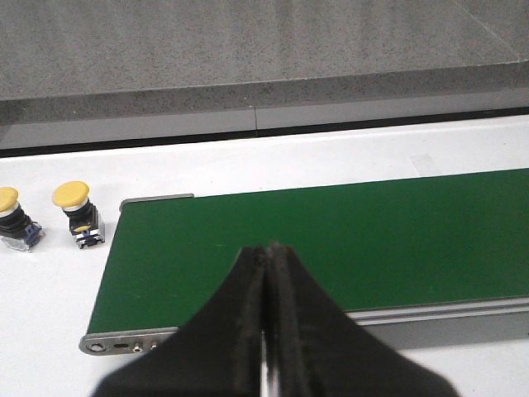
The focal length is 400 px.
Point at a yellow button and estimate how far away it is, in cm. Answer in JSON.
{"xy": [70, 193], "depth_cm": 44.1}
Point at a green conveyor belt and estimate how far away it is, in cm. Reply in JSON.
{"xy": [440, 239], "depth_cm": 37.4}
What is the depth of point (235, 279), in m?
0.089
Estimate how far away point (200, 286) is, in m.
0.353
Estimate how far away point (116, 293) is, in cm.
35.3
